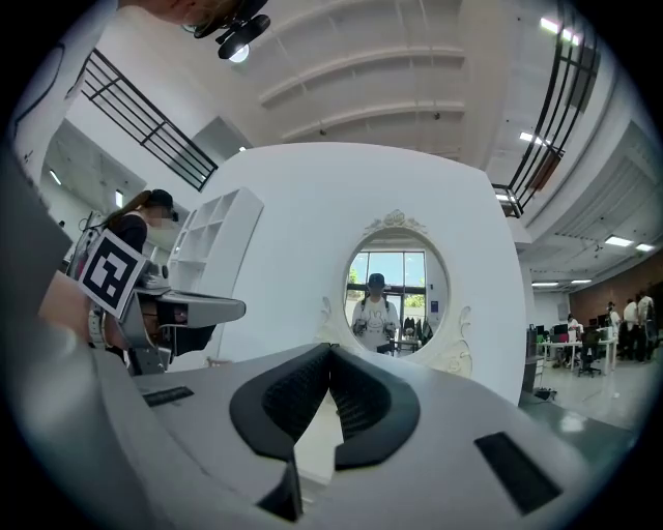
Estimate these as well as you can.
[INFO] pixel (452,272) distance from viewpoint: 0.537 m
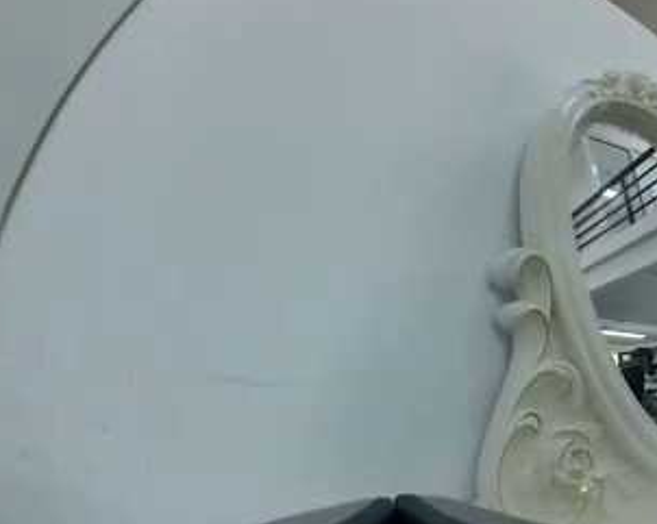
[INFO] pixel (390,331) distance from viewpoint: 0.349 m
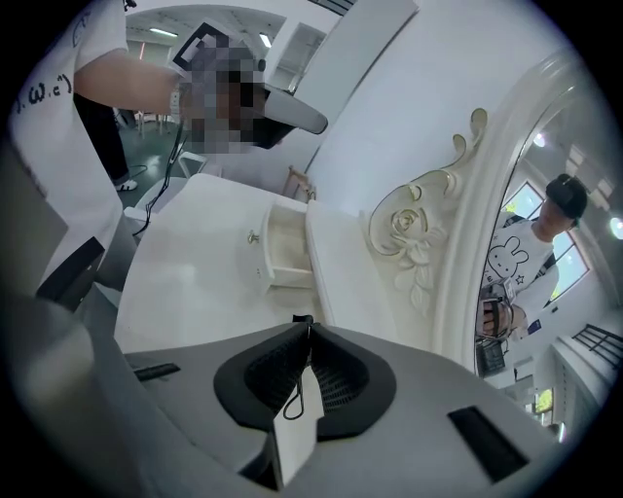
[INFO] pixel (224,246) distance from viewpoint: 0.247 m
